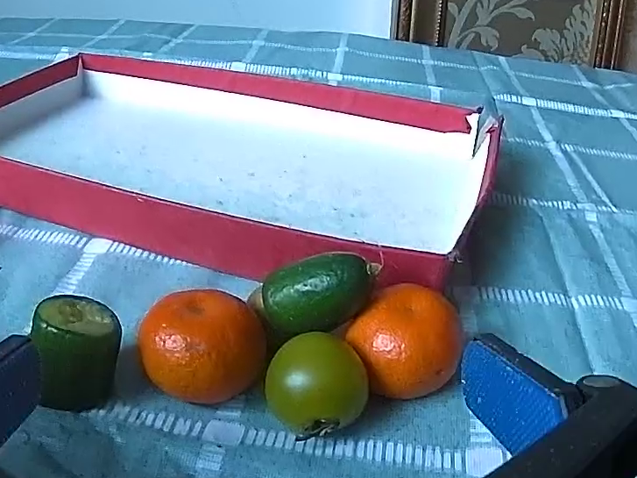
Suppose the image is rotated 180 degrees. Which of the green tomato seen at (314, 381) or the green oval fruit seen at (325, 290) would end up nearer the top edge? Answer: the green tomato
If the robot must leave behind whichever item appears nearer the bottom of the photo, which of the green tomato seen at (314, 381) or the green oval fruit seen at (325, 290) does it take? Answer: the green oval fruit
